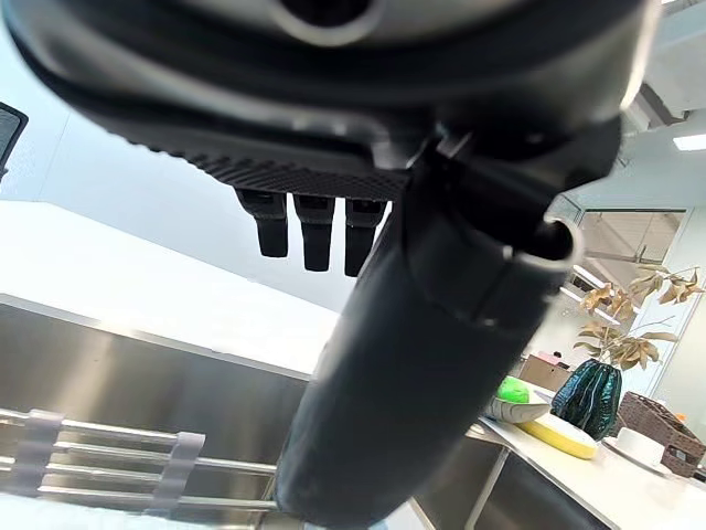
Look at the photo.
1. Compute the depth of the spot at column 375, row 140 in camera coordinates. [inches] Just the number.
2.1
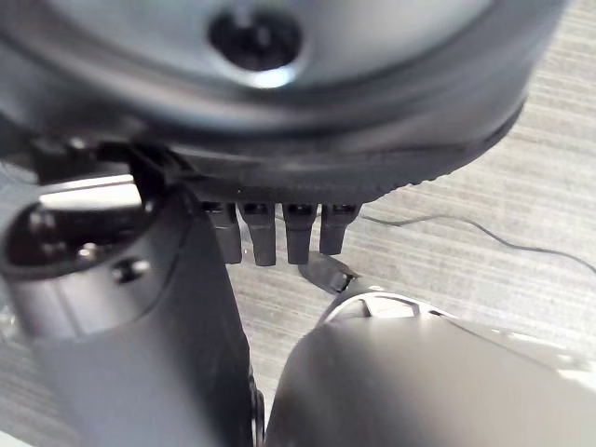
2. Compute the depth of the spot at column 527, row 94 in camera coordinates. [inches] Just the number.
22.2
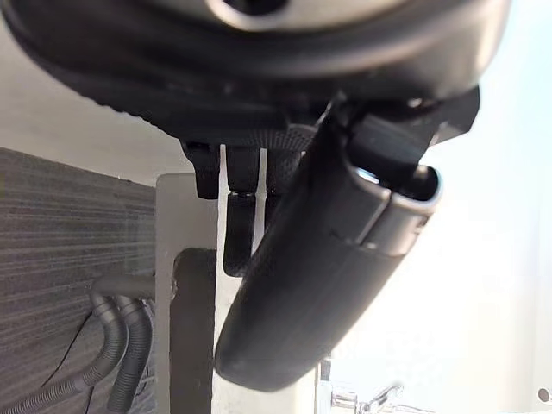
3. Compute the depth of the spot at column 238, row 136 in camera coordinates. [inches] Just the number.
2.9
